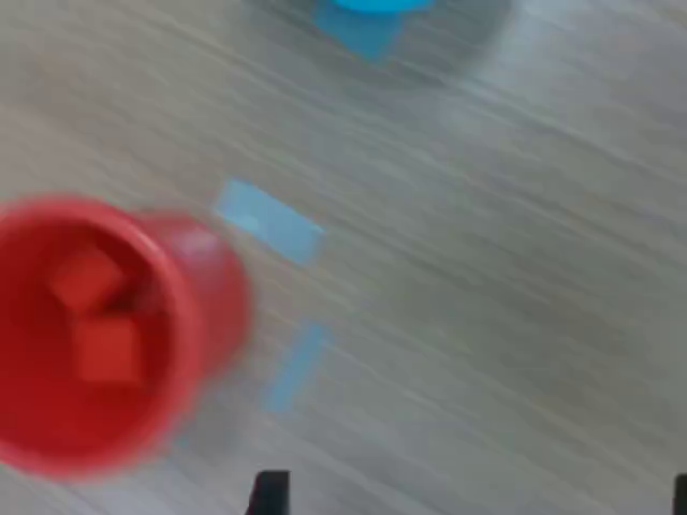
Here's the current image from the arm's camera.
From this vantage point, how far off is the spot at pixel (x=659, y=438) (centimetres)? 24.8 cm
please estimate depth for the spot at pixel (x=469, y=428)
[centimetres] 26.1 cm
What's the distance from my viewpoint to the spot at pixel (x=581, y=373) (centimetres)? 25.0 cm
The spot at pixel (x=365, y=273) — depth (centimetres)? 26.0 cm
